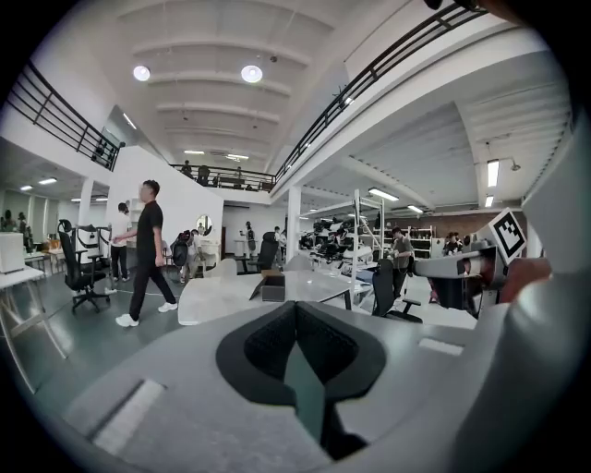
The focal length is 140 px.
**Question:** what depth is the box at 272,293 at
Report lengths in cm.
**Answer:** Approximately 73.8 centimeters.

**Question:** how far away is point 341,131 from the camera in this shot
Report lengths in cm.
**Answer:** Approximately 176.1 centimeters.

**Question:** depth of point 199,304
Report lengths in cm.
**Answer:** Approximately 60.3 centimeters.

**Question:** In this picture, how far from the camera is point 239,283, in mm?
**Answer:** Approximately 992 millimeters.

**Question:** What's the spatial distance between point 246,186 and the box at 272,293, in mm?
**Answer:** Approximately 6014 millimeters.

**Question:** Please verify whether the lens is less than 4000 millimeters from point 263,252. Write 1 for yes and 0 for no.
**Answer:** 1

